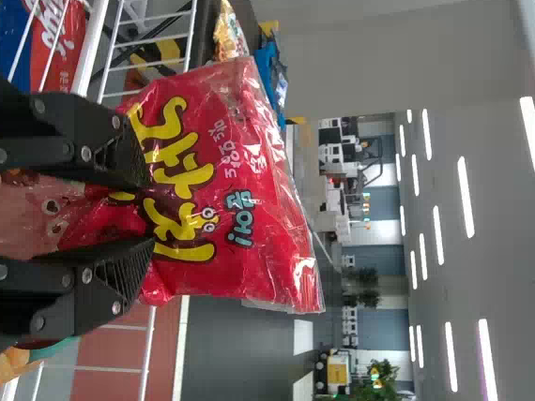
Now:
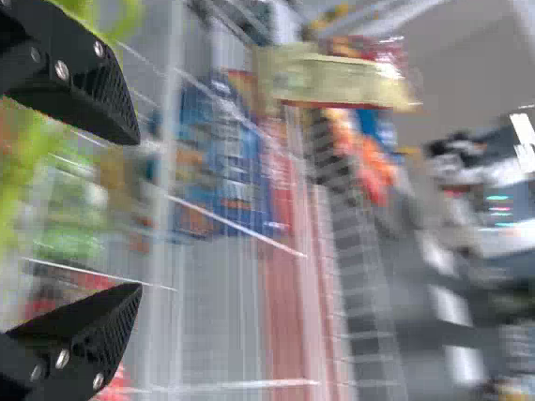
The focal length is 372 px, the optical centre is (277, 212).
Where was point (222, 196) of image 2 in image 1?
out of view
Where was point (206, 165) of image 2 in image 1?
out of view
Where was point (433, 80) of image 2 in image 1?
[342, 52]
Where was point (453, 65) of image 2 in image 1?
[365, 42]
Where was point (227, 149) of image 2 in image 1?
out of view
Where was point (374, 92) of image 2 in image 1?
out of view
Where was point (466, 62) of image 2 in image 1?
[377, 43]
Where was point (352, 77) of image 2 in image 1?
out of view
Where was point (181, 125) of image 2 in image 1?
out of view
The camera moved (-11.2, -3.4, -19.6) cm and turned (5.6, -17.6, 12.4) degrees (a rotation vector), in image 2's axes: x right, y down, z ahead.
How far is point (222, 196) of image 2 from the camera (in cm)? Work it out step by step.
Same point in image 1: out of view, so can't triangulate
Estimated depth ≈ 52.0 cm
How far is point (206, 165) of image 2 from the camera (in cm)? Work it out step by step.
Same point in image 1: out of view, so can't triangulate
Estimated depth ≈ 53.5 cm
